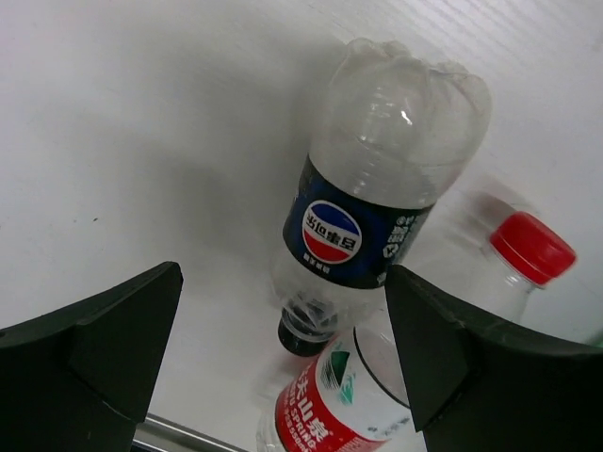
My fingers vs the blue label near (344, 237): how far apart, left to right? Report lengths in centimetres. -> 2.4 centimetres to the right.
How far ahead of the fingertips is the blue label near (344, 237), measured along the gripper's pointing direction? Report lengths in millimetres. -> About 5 millimetres.
